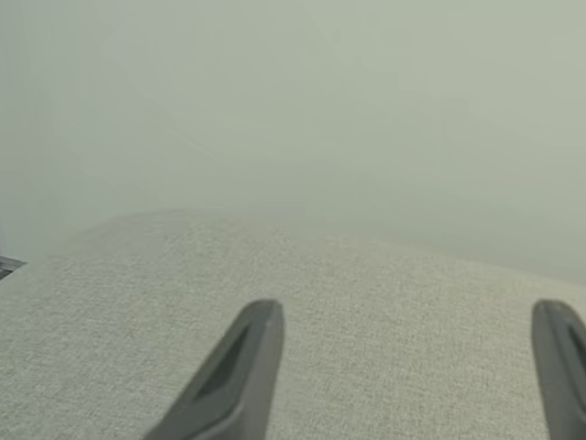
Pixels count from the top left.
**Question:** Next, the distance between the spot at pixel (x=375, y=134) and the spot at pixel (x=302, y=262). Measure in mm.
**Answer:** Approximately 363 mm.

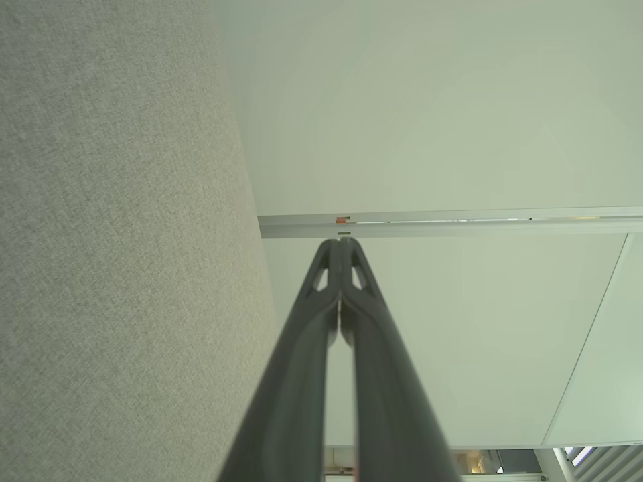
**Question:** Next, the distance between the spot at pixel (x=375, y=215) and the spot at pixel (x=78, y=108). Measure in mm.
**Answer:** Approximately 685 mm.

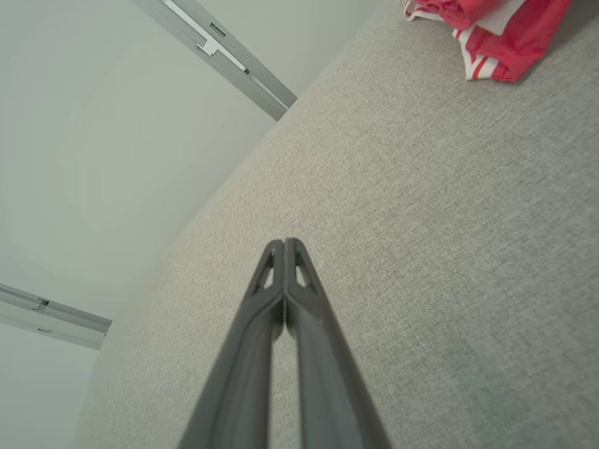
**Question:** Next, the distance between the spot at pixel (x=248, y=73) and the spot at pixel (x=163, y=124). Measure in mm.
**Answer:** Approximately 233 mm.

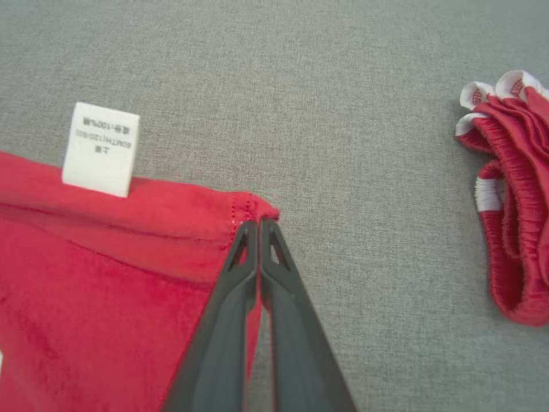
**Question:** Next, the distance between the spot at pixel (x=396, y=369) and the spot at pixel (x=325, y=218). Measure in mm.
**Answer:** Approximately 88 mm.

